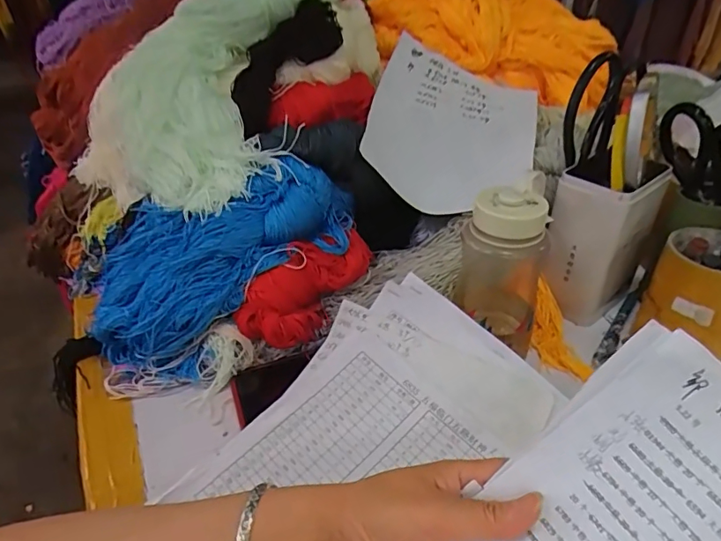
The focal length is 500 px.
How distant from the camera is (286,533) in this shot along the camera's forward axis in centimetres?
30.0

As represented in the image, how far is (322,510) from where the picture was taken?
1.004ft

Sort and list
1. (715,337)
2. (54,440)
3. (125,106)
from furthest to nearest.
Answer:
(54,440)
(125,106)
(715,337)

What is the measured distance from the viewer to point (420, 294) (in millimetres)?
474

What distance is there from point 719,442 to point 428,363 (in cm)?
22.7

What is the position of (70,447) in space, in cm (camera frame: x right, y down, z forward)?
(-71.1, 43.3, 122.2)

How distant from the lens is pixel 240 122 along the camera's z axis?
1.758 feet

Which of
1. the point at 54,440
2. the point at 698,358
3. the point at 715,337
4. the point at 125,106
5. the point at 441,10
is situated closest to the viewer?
the point at 698,358

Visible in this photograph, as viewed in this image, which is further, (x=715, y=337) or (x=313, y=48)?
(x=313, y=48)

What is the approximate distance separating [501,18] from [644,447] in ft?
2.081

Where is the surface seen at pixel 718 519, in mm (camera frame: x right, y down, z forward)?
(186, 130, 260)

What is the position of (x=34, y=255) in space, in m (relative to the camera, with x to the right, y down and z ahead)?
(-0.414, -0.018, 0.634)

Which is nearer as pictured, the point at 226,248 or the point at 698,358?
the point at 698,358

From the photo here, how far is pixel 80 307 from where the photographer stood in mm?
607

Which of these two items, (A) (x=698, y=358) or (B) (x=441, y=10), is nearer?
(A) (x=698, y=358)

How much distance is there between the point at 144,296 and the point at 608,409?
40.0 centimetres

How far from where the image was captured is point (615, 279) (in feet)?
1.751

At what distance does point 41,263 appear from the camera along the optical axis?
637mm

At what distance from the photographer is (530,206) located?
1.360 ft

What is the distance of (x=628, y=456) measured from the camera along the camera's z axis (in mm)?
286

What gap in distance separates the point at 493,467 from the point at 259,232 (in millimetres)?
300

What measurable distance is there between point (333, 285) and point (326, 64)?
0.273 meters

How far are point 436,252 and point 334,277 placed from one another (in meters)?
0.107
